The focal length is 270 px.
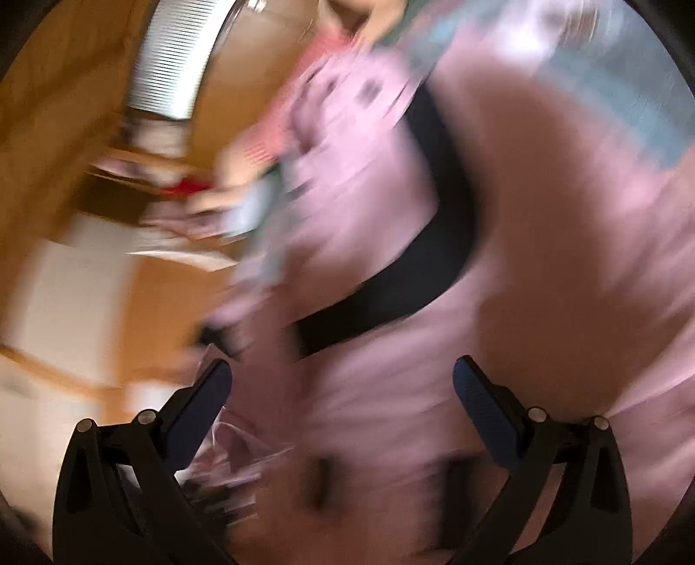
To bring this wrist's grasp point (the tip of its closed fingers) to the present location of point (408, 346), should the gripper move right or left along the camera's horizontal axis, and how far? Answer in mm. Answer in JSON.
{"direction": "right", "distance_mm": 48}

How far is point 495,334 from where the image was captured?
0.132 meters

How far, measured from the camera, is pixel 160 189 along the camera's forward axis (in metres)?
1.290

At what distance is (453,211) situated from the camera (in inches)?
6.04

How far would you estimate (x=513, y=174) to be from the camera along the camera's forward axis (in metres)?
0.115

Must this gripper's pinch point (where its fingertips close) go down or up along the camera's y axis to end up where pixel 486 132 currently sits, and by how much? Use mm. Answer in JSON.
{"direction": "up", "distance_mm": 124}

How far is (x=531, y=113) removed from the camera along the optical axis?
0.098 m

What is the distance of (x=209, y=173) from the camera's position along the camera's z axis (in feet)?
3.933

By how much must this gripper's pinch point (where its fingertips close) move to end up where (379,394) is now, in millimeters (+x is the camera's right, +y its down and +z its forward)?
(28, 54, 77)

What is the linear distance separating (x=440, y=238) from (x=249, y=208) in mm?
924

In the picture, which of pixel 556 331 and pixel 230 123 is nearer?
pixel 556 331

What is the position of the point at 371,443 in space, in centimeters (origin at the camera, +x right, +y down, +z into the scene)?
(2.3, 13.2, 19.2)

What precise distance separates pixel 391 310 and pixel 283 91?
86.4 centimetres

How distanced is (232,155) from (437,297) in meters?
1.005

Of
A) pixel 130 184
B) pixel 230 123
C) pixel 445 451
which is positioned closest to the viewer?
pixel 445 451

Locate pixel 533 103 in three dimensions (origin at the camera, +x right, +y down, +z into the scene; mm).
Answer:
(106, -101, 96)

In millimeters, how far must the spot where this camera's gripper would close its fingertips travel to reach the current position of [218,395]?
64

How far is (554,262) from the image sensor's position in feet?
0.339

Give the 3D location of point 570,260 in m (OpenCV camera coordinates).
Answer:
(0.111, -0.011, 0.096)

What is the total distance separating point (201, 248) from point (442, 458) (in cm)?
111.8

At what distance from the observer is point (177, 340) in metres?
0.882

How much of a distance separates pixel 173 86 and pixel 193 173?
1.623 feet

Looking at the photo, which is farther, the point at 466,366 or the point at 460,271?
the point at 460,271

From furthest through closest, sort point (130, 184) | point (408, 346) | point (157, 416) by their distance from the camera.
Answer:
point (130, 184) > point (408, 346) > point (157, 416)

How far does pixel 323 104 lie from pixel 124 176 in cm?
151.5

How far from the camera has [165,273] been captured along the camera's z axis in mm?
878

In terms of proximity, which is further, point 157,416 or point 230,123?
point 230,123
